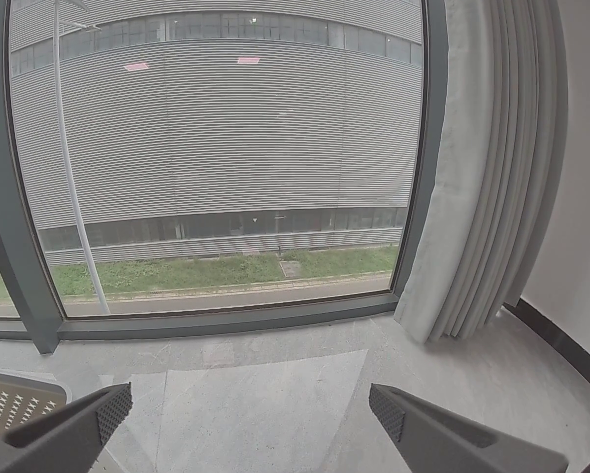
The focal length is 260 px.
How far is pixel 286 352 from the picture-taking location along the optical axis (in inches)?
32.56

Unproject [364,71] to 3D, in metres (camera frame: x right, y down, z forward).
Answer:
(0.251, -0.554, 0.796)

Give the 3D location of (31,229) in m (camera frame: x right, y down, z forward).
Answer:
(-0.882, -0.046, 0.587)

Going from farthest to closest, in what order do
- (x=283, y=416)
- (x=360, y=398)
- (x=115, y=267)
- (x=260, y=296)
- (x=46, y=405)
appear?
(x=260, y=296), (x=115, y=267), (x=360, y=398), (x=283, y=416), (x=46, y=405)

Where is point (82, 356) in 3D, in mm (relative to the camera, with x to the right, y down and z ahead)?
(-732, 420, 642)

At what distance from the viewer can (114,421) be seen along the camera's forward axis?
7.2 centimetres

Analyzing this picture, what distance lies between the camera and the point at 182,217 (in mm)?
777

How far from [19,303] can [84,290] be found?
0.810 feet

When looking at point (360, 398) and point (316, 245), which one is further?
point (316, 245)

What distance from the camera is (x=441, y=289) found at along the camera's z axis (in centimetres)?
80.1

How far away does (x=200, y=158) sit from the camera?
733 millimetres

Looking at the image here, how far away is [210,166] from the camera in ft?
2.468

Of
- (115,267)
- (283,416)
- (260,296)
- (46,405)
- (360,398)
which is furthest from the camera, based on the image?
(260,296)

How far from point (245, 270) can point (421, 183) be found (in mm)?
751

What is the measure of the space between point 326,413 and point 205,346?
0.459 meters

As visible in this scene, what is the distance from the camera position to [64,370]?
56.9 cm

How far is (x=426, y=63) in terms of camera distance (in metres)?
0.832

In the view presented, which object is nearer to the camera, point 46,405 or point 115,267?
point 46,405

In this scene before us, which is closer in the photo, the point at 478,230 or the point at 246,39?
the point at 246,39

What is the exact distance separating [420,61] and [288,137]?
610 mm

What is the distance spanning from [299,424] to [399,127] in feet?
3.330

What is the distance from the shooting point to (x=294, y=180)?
855mm

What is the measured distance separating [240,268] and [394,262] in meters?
0.673
